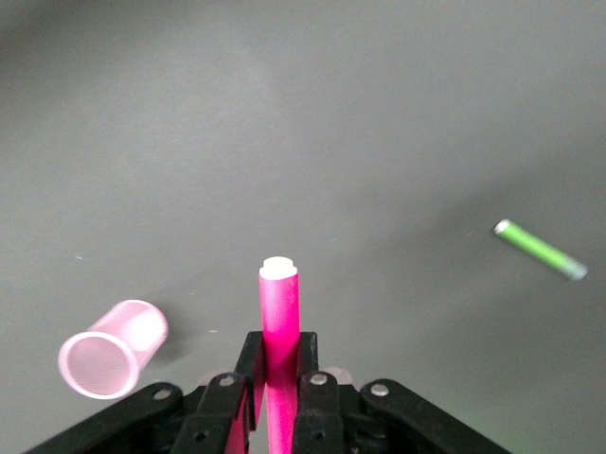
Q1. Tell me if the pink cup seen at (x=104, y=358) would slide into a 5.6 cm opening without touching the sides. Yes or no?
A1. No

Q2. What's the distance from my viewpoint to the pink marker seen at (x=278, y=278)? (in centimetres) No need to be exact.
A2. Roughly 14 cm

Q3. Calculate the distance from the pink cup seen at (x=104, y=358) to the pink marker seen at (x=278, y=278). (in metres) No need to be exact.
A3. Roughly 0.45 m

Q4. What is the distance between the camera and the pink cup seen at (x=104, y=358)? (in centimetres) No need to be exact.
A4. Roughly 48 cm

